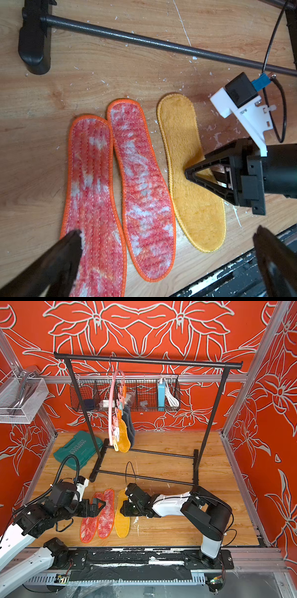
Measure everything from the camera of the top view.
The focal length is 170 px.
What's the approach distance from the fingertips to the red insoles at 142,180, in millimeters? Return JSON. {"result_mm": 132}
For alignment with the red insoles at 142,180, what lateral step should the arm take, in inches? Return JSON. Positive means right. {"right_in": -1.1}
